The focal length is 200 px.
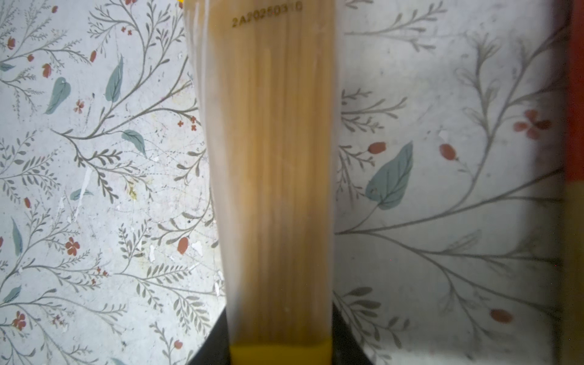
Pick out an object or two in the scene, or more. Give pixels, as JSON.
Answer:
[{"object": "bench PASTATIME bag", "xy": [271, 158]}]

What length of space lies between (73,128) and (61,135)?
0.54 inches

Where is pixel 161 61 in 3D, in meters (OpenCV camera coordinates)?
(-0.082, -0.074, 0.139)

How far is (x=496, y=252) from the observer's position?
3.58 inches

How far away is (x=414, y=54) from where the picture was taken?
10.0 centimetres

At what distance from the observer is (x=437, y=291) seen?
9.7 centimetres

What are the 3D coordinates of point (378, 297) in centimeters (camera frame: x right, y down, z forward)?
(4.9, 5.6, 10.3)

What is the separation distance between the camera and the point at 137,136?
0.144m

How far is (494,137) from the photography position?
0.092m

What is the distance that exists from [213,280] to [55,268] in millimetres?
143

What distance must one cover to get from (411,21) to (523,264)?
116 millimetres

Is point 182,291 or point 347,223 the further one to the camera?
point 182,291

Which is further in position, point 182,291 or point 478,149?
point 182,291

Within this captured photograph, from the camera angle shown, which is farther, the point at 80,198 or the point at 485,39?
the point at 80,198

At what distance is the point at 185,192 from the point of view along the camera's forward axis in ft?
0.437

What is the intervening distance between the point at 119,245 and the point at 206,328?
84mm

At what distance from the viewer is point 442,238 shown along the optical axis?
0.316 ft

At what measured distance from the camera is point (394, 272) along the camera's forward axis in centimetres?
10.1
